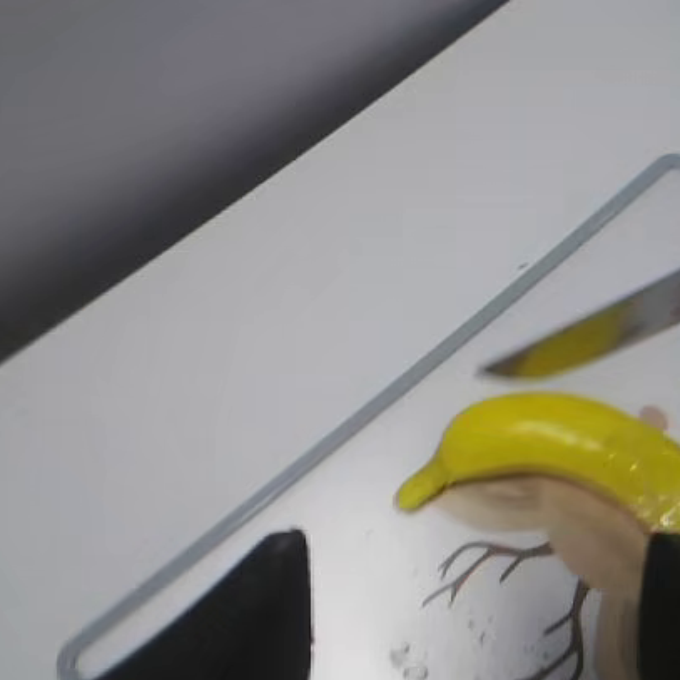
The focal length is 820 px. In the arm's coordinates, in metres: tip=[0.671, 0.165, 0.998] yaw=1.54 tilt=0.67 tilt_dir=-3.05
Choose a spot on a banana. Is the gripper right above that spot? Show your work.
Banana: at (577, 438)
Going straight down, the gripper lands at: (519, 623)
Error right in the image ≈ 0.025 m
Error up in the image ≈ 0.069 m
Image right, in the arm's axes = (cos(yaw), sin(yaw)) = (cos(1.54), sin(1.54)) = (0.031, 1.000)
Image up, in the arm's axes = (-sin(yaw), cos(yaw)) = (-1.000, 0.031)
Move = error right * image right + error up * image up = 0.025 * (0.031, 1.000) + 0.069 * (-1.000, 0.031) = (-0.068, 0.027) m
Goal = tip + move = (0.671, 0.165) + (-0.068, 0.027) = (0.603, 0.192) m
Length of the move = sqrt((-0.068)^2 + 0.027^2) = 0.073 m
Lined up (within 0.02 m)? 0.073 >= 0.02, so no
